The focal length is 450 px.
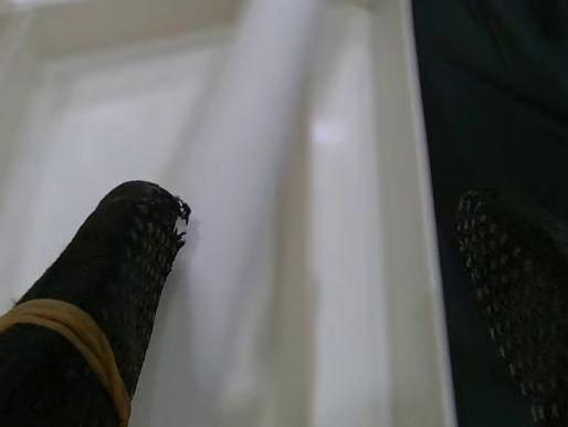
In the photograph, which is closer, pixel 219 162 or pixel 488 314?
pixel 488 314

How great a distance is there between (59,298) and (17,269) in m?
0.098

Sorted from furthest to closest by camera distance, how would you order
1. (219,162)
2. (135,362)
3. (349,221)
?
(349,221), (219,162), (135,362)

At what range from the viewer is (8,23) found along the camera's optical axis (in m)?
0.157

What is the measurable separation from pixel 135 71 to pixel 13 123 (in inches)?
1.92

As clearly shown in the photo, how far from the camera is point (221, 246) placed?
0.377ft

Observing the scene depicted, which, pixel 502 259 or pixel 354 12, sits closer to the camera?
pixel 502 259

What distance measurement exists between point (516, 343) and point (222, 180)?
0.078 metres

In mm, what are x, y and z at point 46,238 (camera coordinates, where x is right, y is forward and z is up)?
(-79, 146, -8)

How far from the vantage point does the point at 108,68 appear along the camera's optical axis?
0.569 ft

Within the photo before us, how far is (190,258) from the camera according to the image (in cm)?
10.8

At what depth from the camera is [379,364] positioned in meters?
0.168

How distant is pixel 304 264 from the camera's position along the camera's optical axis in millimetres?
170

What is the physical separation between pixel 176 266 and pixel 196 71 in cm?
10.2

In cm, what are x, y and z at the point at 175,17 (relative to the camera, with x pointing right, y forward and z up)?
(-4.4, 17.6, 8.0)

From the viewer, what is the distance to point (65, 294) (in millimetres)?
62

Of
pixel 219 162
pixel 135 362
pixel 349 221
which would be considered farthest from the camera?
pixel 349 221

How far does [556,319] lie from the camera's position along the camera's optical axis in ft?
0.228

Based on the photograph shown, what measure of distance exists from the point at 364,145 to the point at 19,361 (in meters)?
0.157

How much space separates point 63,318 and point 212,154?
0.250ft

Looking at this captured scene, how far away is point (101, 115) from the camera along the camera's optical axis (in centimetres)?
16.6

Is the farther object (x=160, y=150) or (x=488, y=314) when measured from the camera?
(x=160, y=150)

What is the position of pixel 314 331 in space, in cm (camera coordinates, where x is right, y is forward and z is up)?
(1.1, 16.6, -4.3)
